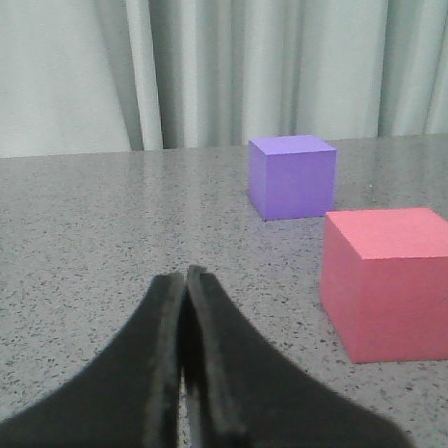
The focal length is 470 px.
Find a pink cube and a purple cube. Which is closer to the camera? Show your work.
Pink cube: pixel (404, 276), depth ≈ 22.2 cm
Purple cube: pixel (292, 169), depth ≈ 39.7 cm
Depths: 22.2 < 39.7
Closer to the camera: pink cube
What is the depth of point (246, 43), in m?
0.638
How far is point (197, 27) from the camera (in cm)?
61.1
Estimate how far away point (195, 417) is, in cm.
9.0
